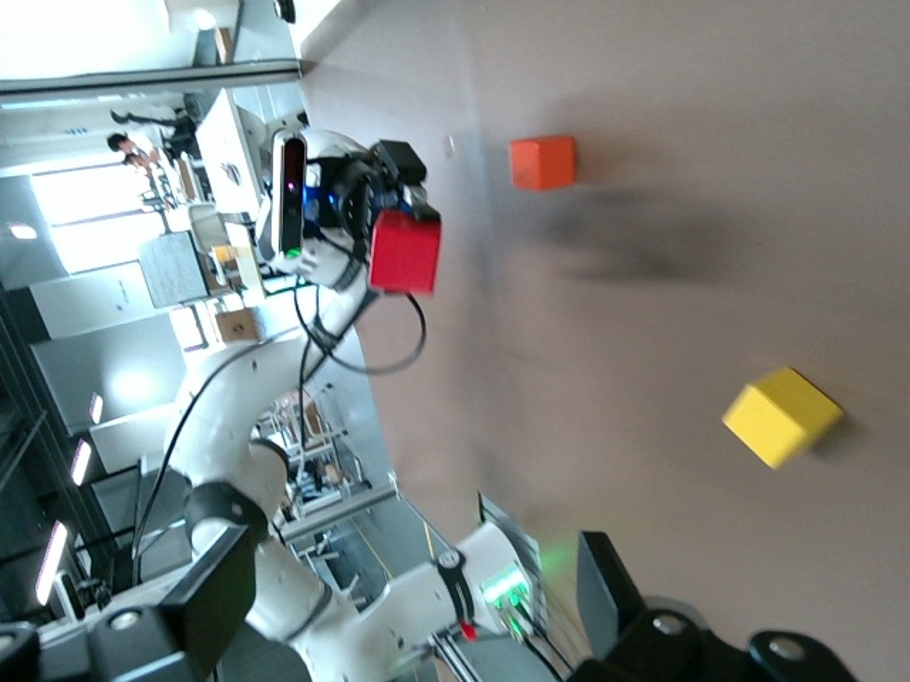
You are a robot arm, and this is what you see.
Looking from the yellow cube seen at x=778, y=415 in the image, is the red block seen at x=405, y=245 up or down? up
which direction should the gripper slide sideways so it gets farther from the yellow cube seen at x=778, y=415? left
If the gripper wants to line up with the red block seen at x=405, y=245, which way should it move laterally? left
